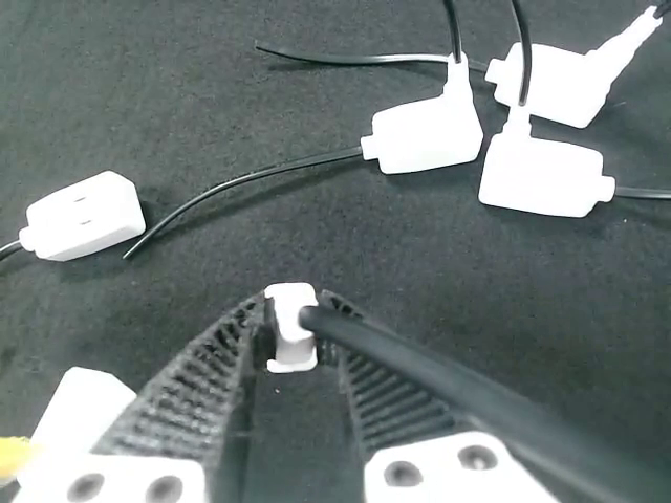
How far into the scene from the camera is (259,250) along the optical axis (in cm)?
22.7

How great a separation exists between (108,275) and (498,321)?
7.13 inches

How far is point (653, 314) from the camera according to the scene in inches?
7.80

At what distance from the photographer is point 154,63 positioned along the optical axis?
280mm

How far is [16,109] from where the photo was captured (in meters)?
0.277

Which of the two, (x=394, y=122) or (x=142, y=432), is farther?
(x=394, y=122)

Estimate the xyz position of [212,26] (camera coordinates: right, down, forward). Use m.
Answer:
(-0.070, -0.130, 0.287)

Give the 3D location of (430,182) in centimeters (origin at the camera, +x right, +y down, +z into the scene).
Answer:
(4.9, -3.0, 23.3)

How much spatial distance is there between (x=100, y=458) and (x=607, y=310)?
19.8 centimetres

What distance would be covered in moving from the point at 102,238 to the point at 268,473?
127 mm

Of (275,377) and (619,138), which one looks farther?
(619,138)

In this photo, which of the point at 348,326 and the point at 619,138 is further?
the point at 619,138

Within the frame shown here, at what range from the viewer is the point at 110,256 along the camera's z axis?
0.234 metres

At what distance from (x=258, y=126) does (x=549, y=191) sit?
0.148 metres

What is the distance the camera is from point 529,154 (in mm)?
208

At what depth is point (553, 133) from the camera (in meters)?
0.237

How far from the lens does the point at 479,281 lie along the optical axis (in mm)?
211

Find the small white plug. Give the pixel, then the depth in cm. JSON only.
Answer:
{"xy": [285, 333], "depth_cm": 12.4}
